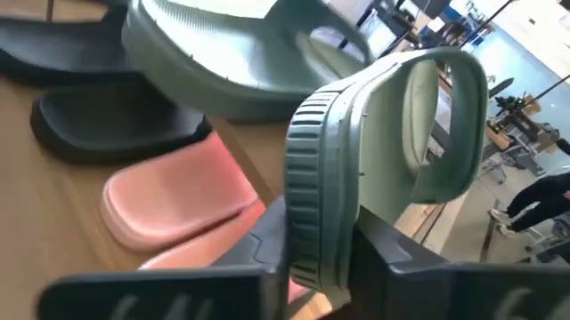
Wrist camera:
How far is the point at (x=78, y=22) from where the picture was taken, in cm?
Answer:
Its depth is about 34.2 centimeters.
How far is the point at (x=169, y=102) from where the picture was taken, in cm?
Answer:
Its depth is about 34.4 centimeters.
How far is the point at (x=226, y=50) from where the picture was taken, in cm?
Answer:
Its depth is about 17.8 centimeters.
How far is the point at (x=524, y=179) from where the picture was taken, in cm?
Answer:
Its depth is about 446.0 centimeters.
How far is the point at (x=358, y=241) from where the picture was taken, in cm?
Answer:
Its depth is about 7.8 centimeters.
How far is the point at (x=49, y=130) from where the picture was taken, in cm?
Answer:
Its depth is about 23.8 centimeters.
